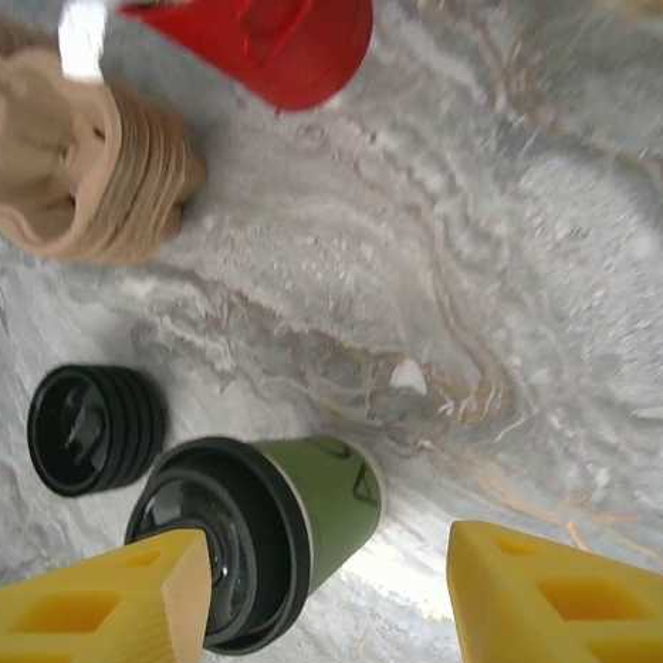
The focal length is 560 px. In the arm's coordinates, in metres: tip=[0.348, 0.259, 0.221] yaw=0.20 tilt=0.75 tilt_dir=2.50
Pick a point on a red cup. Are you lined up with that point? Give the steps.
Red cup: pixel (293, 50)
Where the gripper would land if it went straight down: (551, 443)
Gap right in the image ≈ -0.101 m
Gap up in the image ≈ 0.201 m
Image right, in the arm's axes = (cos(yaw), sin(yaw)) = (cos(0.20), sin(0.20)) = (0.980, 0.199)
Image up, in the arm's axes = (-sin(yaw), cos(yaw)) = (-0.199, 0.980)
Move = gap right × image right + gap up × image up = -0.101 × (0.980, 0.199) + 0.201 × (-0.199, 0.980) = (-0.139, 0.177) m
Target = tip + move = (0.348, 0.259) + (-0.139, 0.177) = (0.209, 0.436) m
Distance to move = √((-0.139)² + 0.177²) = 0.225 m
Lined up (within 0.02 m)? 0.225 ≥ 0.02, so no
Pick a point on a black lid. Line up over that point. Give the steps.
Black lid: pixel (216, 486)
Where the gripper would land if it went straight down: (551, 443)
Gap right in the image ≈ -0.101 m
Gap up in the image ≈ -0.008 m
Image right, in the arm's axes = (cos(yaw), sin(yaw)) = (cos(0.20), sin(0.20)) = (0.980, 0.199)
Image up, in the arm's axes = (-sin(yaw), cos(yaw)) = (-0.199, 0.980)
Move = gap right × image right + gap up × image up = -0.101 × (0.980, 0.199) + (-0.008) × (-0.199, 0.980) = (-0.097, -0.028) m
Target = tip + move = (0.348, 0.259) + (-0.097, -0.028) = (0.251, 0.231) m
Distance to move = √((-0.097)² + (-0.028)²) = 0.101 m
Lined up before moving (within 0.02 m)? 0.101 ≥ 0.02, so no
